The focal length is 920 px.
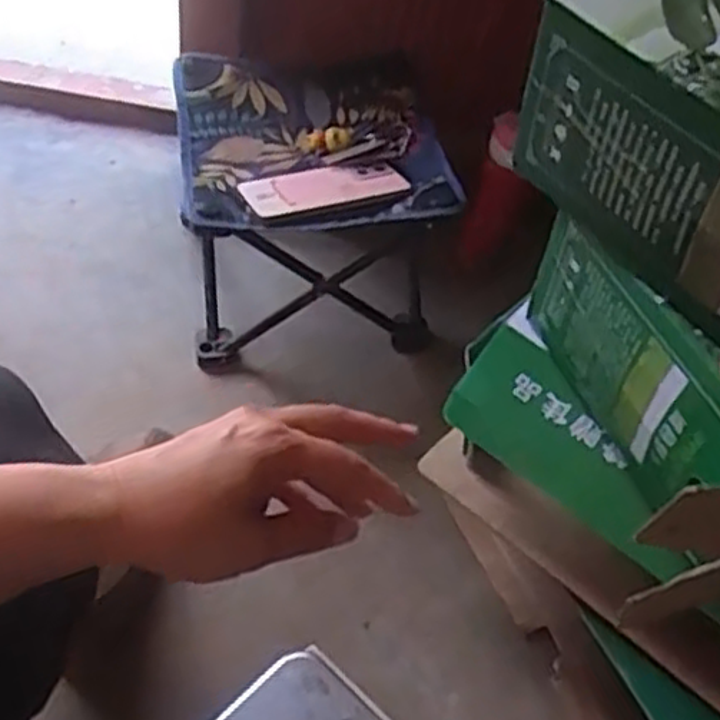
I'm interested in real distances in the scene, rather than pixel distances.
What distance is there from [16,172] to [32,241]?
0.297ft

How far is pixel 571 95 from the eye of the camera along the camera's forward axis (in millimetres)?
573

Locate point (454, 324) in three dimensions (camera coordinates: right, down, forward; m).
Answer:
(0.110, -0.042, 1.081)

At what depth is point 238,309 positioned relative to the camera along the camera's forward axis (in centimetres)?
100.1

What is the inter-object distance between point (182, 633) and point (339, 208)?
1.351 ft

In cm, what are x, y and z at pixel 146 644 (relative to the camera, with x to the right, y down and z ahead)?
(-18.4, 24.5, 79.6)

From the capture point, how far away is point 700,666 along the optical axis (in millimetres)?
724

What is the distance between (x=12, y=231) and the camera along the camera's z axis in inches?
43.28

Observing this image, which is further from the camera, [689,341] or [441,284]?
[441,284]

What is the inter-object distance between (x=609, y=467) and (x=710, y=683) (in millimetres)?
180

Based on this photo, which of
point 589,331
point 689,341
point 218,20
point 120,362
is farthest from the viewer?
point 218,20

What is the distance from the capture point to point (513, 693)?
0.832 meters

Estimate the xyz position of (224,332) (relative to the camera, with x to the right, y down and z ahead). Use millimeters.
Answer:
(-149, -30, 1004)

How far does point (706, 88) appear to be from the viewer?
1.638ft

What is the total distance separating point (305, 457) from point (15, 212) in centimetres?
83.7

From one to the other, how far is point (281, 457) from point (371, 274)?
649 mm

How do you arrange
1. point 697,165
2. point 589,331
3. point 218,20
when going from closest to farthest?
point 697,165 → point 589,331 → point 218,20

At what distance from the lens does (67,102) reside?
1190 mm

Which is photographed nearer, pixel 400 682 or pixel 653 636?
pixel 653 636

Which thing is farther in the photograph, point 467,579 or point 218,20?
point 218,20

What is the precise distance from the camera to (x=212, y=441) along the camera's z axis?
0.386m

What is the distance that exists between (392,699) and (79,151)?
77.9 centimetres

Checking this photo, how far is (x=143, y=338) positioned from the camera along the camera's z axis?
3.418 ft
